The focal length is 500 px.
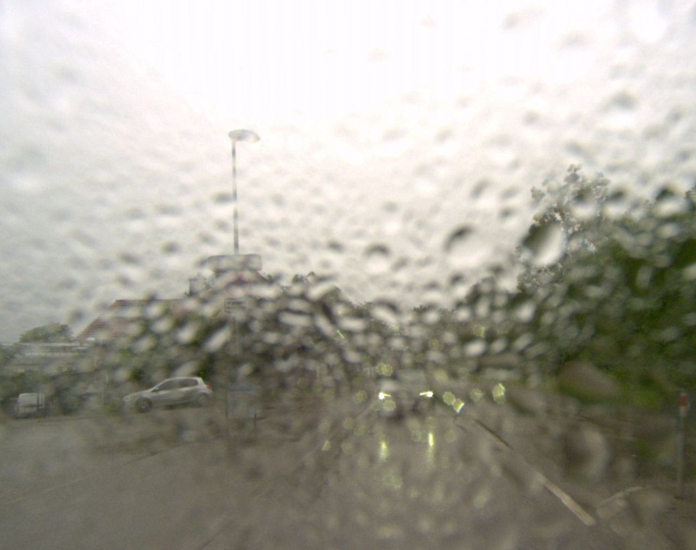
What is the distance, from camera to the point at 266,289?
1298 inches

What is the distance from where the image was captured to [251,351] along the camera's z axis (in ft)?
94.9

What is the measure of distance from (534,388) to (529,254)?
11.7 m

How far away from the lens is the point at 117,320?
35275mm

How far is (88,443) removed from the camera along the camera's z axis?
459 inches

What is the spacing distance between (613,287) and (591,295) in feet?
8.43

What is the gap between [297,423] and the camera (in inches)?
563

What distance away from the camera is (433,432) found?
38.1ft

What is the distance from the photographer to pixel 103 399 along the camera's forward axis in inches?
950

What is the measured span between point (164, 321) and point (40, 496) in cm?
2167

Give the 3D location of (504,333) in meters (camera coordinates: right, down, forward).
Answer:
(13.05, 4.77, 40.03)

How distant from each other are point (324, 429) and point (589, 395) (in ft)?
38.0

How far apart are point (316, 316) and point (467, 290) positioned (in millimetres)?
43423

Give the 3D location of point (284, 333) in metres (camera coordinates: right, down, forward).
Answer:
(-3.45, 3.38, 28.42)

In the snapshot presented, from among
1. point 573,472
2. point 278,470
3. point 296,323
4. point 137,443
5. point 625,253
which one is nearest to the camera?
point 573,472

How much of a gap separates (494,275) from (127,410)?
180 ft

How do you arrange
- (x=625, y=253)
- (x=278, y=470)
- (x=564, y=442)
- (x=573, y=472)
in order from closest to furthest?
(x=573, y=472), (x=278, y=470), (x=564, y=442), (x=625, y=253)

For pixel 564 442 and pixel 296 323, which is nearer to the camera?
pixel 564 442

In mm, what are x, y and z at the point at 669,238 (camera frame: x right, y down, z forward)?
(10722, -1228, 16117)

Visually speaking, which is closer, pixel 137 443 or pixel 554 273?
pixel 137 443

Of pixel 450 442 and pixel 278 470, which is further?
pixel 450 442

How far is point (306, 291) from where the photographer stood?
2844 centimetres

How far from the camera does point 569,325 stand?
2647cm
